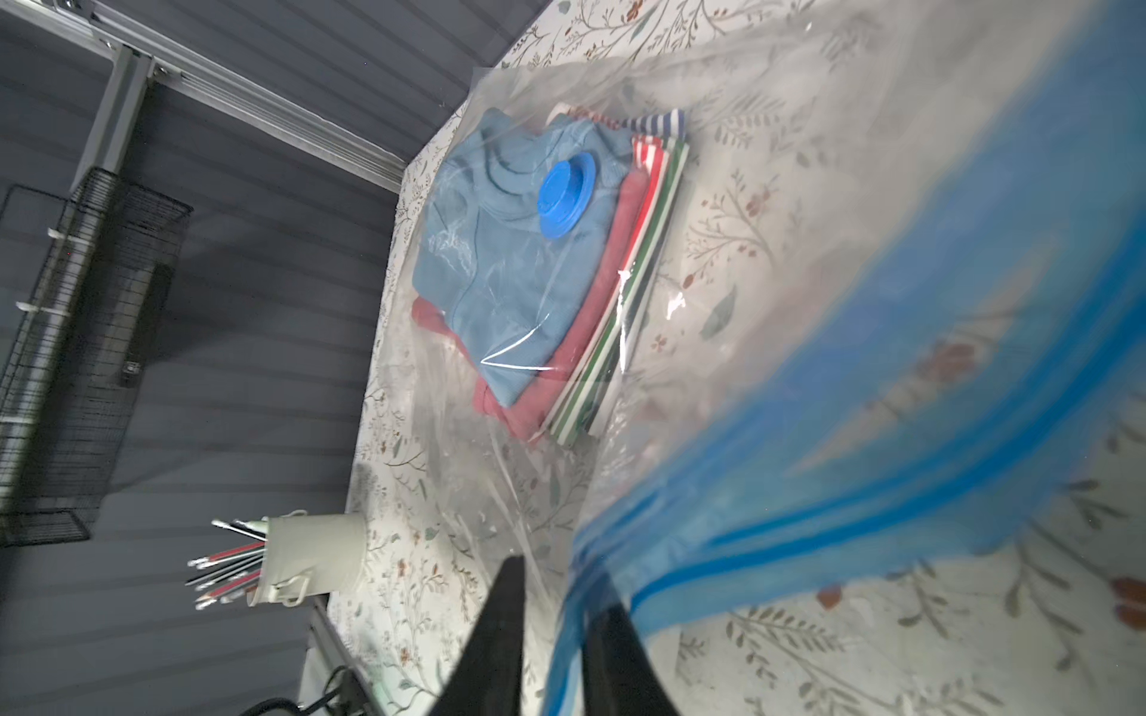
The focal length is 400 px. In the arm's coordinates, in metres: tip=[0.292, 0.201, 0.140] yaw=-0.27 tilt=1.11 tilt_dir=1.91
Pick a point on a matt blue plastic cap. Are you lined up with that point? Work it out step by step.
Matt blue plastic cap: pixel (567, 190)
Spot straight below the gripper: (782, 552)
Error right in the image ≈ -0.058 m
Error up in the image ≈ 0.179 m
Image right, in the arm's axes = (cos(yaw), sin(yaw)) = (cos(-0.27), sin(-0.27)) = (0.964, -0.267)
Image up, in the arm's axes = (-sin(yaw), cos(yaw)) = (0.267, 0.964)
Move = error right × image right + error up × image up = -0.058 × (0.964, -0.267) + 0.179 × (0.267, 0.964) = (-0.008, 0.188) m
Goal = tip + move = (0.292, 0.201) + (-0.008, 0.188) = (0.284, 0.389) m
Distance to move = √((-0.008)² + 0.188²) = 0.188 m
Lined up (within 0.02 m)? 0.188 ≥ 0.02, so no
